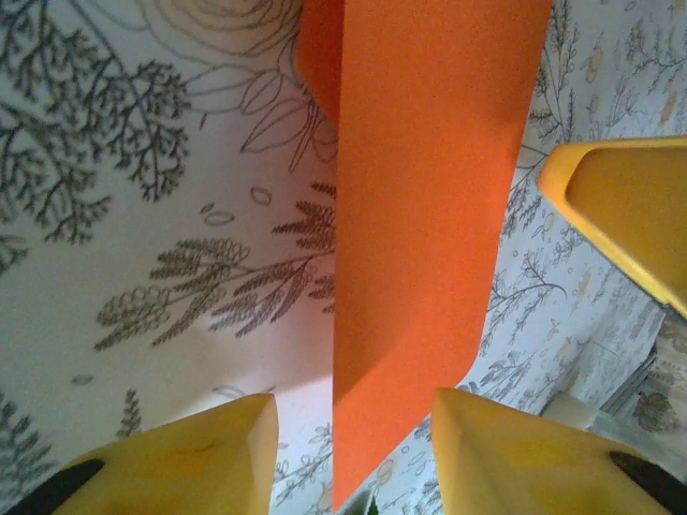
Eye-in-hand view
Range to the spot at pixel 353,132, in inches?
Around 3.6 inches

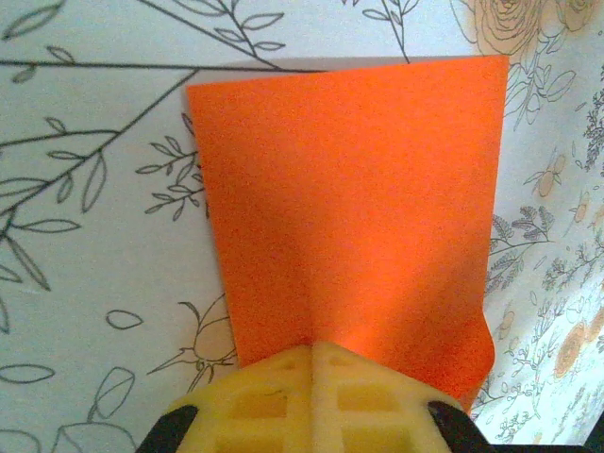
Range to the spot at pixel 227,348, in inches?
Around 3.1 inches

